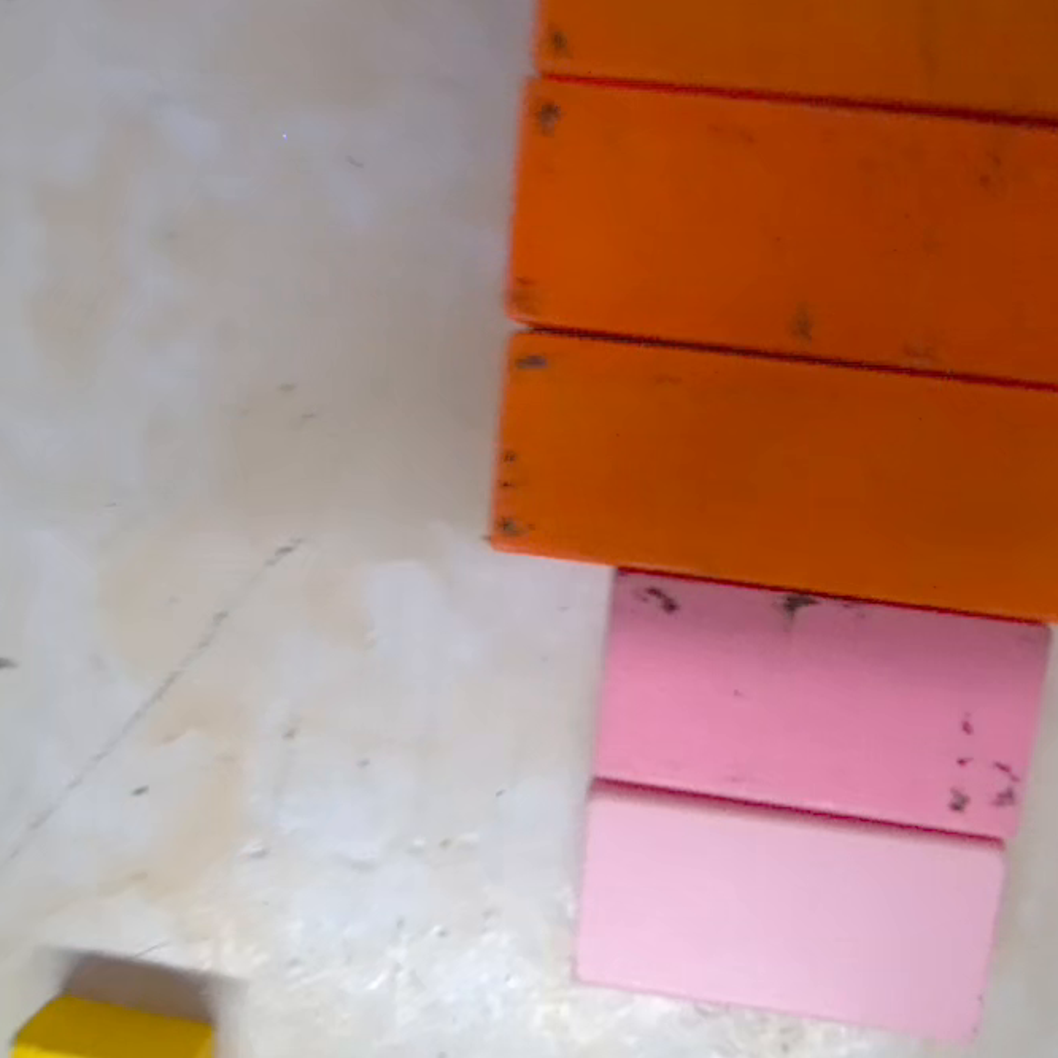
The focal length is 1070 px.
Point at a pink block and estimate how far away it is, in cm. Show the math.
Location: (750, 907)
Edges: (582, 883), (992, 944)
Size in the image = sqrt((992 - 582)**2 + (944 - 883)**2) = 415 px
True size ~ 6.0 cm
Distance from the camera = focal length * true size / size in the image = 1070 * 6.0 / 415 = 15.5 cm
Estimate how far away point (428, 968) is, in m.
0.178
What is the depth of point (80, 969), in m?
0.185
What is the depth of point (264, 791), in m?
0.176
